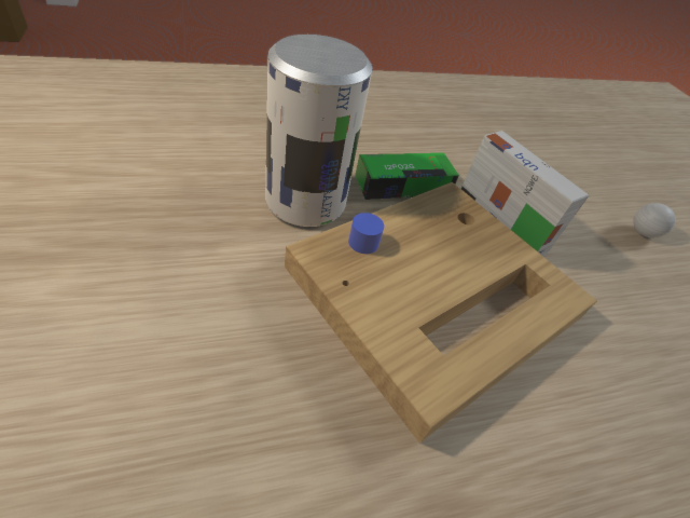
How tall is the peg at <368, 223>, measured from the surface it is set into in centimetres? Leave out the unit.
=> 2
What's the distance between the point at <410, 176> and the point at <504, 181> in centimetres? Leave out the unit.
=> 8
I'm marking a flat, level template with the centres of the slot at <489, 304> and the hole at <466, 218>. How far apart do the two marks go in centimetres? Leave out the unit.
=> 8
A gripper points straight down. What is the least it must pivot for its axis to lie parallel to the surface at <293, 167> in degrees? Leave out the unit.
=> 0
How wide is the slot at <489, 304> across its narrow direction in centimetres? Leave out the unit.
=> 2
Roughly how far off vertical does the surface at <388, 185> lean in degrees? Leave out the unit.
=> 0
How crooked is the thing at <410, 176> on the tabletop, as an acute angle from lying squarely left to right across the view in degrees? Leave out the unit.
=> 14
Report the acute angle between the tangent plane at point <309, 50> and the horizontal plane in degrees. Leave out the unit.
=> 0
